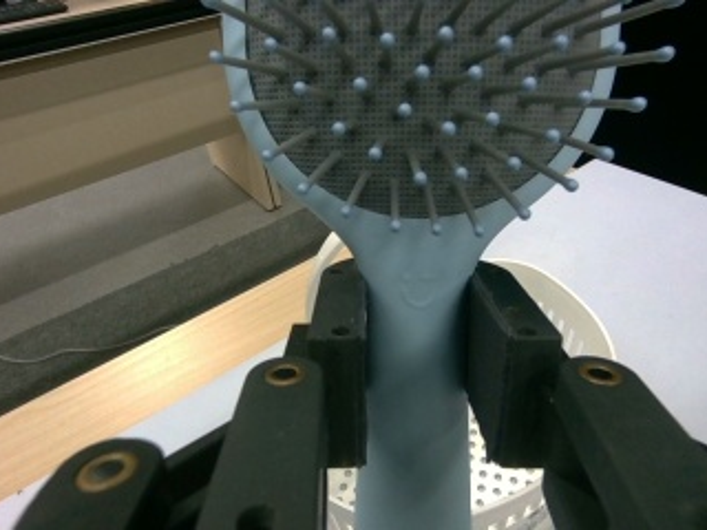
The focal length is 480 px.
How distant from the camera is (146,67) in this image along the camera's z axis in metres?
1.36

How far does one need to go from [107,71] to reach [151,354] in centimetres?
118.4

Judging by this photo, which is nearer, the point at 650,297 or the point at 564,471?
the point at 564,471

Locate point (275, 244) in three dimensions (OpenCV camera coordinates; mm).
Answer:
(-266, -72, 1651)

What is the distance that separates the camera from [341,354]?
0.07 meters

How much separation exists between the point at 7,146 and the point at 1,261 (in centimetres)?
66.0

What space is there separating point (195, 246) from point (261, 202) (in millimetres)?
306

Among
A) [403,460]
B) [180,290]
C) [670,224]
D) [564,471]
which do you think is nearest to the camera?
[564,471]

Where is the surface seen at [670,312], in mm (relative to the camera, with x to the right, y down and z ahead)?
(240, 36, 351)

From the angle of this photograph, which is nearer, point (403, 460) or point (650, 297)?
point (403, 460)

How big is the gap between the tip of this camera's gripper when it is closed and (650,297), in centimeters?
33.6

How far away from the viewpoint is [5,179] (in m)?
1.31

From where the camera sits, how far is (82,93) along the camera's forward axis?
1.30m

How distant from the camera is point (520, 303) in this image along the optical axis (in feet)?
0.27

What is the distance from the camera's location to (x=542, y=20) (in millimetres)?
74

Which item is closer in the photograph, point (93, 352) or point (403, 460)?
point (403, 460)

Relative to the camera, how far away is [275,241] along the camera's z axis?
1666 millimetres

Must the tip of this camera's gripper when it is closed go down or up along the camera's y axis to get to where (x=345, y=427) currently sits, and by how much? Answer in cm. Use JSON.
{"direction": "down", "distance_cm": 1.8}

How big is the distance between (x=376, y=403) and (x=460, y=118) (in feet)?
0.18

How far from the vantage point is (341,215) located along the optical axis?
3.33 inches

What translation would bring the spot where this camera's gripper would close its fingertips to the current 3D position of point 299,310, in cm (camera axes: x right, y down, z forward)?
(-6.2, 3.3, 32.0)

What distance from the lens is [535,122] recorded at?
0.257 ft

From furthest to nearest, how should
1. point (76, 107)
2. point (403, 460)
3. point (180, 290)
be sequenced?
point (180, 290) > point (76, 107) > point (403, 460)

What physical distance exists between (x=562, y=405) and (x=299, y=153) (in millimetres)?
58

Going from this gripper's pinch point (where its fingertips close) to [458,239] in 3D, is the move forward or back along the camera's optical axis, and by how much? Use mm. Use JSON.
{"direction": "back", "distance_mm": 29}

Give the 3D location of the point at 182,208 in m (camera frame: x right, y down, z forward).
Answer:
(-0.668, -0.221, 1.906)

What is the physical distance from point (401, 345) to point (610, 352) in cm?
15.9
